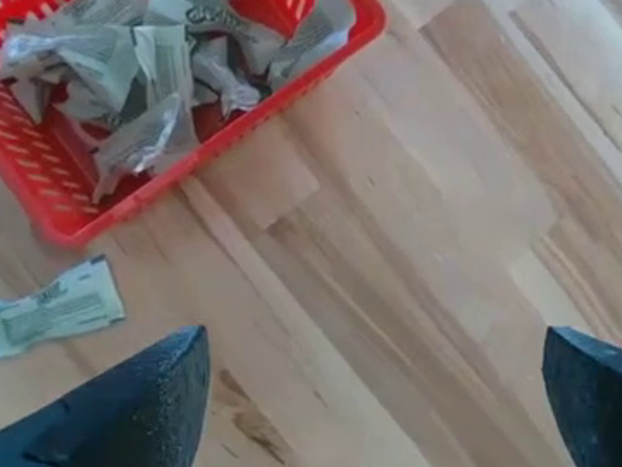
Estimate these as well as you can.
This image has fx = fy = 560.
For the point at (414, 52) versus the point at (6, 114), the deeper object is the point at (414, 52).
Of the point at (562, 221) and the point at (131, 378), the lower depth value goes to the point at (131, 378).
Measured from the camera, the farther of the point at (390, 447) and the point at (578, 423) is the point at (390, 447).
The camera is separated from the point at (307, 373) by 26 centimeters.
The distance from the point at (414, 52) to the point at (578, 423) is 22 centimeters.
